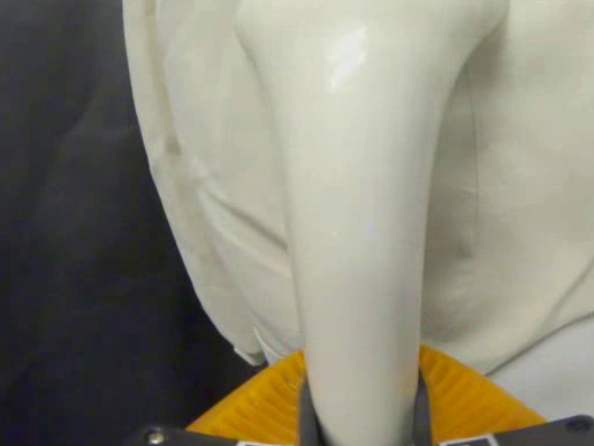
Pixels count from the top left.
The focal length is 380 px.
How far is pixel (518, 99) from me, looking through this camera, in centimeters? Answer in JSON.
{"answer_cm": 12.1}
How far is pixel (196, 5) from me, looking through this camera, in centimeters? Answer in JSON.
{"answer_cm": 14.4}
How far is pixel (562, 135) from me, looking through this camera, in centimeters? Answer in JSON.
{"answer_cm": 12.0}
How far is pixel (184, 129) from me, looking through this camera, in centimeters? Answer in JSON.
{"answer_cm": 18.1}
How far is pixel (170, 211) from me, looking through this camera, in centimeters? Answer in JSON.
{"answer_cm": 23.8}
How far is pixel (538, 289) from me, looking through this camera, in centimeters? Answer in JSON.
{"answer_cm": 14.9}
